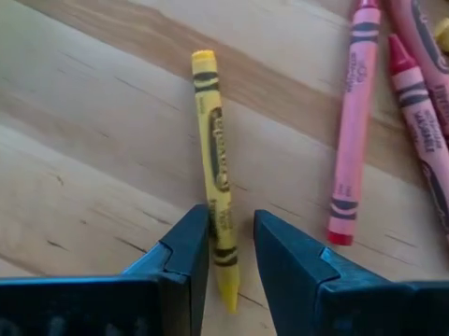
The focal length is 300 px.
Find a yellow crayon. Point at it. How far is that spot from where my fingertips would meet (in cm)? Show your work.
Where the fingertips would meet: pixel (238, 220), depth: about 10.9 cm
Yellow crayon: pixel (215, 177), depth: about 10.6 cm
Ahead = object depth - fingertip depth = 10.6 - 10.9 = -0.3 cm
Right of the fingertips: about -0.8 cm
Down from the fingertips: about -1.5 cm
Straight-line distance = sqrt(ahead^2 + right^2 + down^2) = sqrt((-0.3)^2 + (-0.8)^2 + (-1.5)^2) = 1.7 cm
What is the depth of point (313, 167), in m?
0.111
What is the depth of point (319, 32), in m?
0.109
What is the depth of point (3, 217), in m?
0.114
